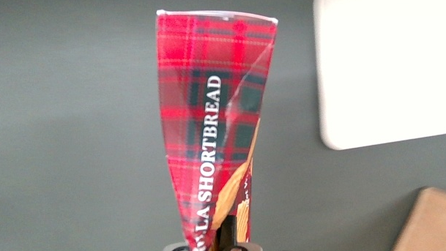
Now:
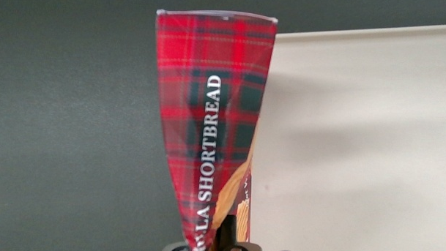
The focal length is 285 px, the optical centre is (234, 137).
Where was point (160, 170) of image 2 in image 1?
[297, 60]
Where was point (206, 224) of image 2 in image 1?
moved
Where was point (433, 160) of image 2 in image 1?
out of view
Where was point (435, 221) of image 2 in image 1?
[445, 82]
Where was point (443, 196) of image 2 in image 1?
out of view
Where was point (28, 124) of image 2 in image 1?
hidden
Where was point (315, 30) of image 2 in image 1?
out of view
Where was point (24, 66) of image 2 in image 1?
[223, 2]
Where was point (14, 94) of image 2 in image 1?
hidden
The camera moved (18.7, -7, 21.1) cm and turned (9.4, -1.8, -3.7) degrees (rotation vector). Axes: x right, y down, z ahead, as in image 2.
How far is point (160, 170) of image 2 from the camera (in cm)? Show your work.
In image 1: (297, 60)
Lens distortion: small
Without the rotation = (297, 60) rotated by (-9.4, 1.8, 3.7) degrees = (308, 112)
Shift in x = 308 - 160 = 148 px
Pixels from centre = 308 - 234 = 74 px
Depth = (focal length * move right - pixels from centre * move ahead) / shift = (285 * 18.7 - 74 * 21.1) / 148 = (5329.5 - 1561.4) / 148 = 3768.1 / 148 = 25.5 cm
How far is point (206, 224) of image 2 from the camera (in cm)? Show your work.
In image 1: it moved, so can't triangulate
Estimated depth: about 10.0 cm
